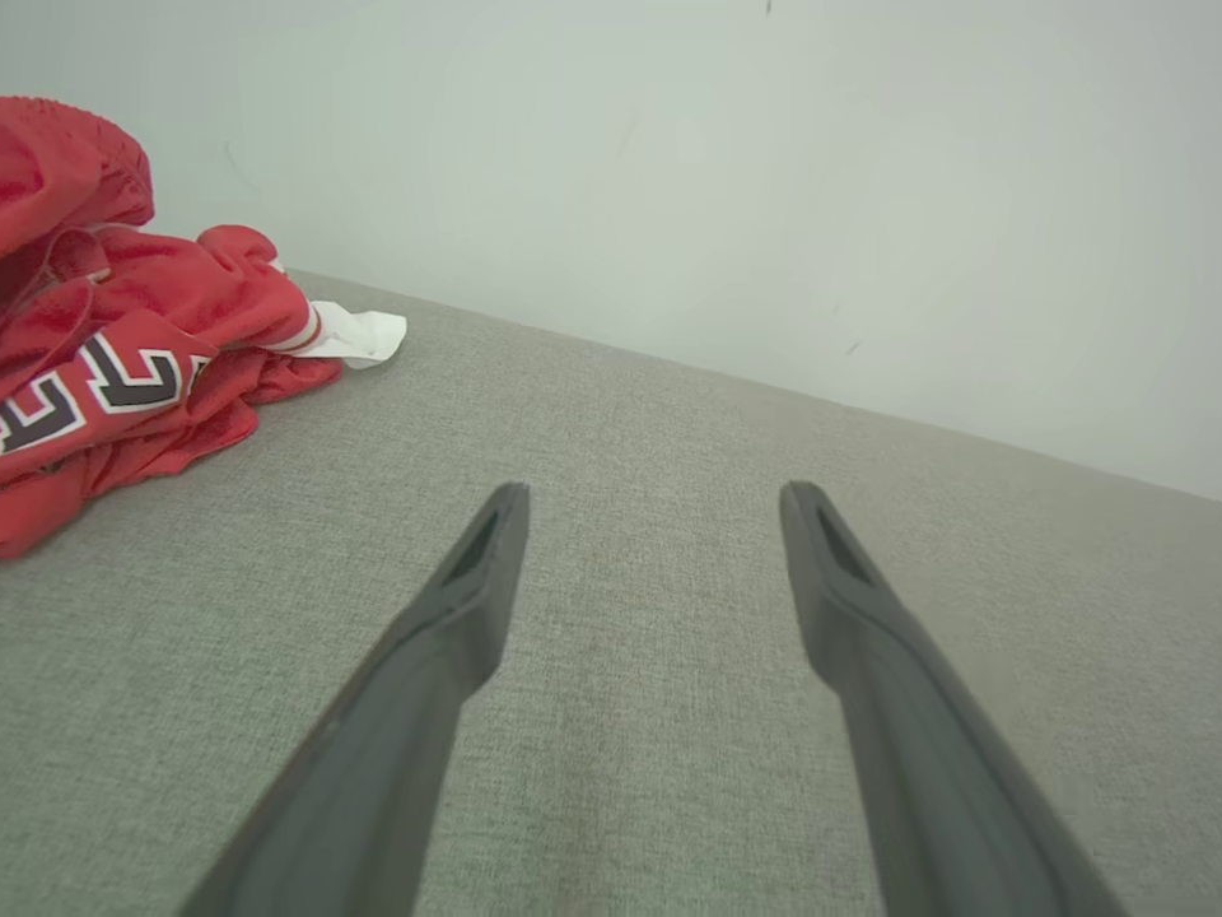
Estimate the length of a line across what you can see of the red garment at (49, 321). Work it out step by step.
Real size ≈ 13.8 cm
Edge pixels: (0, 99), (89, 497)
Apparent size = √((89 − 0)² + (497 − 99)²) = 408 px
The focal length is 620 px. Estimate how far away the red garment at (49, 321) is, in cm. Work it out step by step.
Distance = focal length × real size ÷ apparent size = 620 × 13.8 ÷ 408 = 21.0 cm
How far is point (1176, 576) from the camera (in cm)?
38.0
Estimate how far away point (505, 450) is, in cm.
29.5
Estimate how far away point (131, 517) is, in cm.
21.3
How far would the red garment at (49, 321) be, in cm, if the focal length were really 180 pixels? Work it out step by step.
Distance = focal length × real size ÷ apparent size = 180 × 13.8 ÷ 408 = 6.1 cm
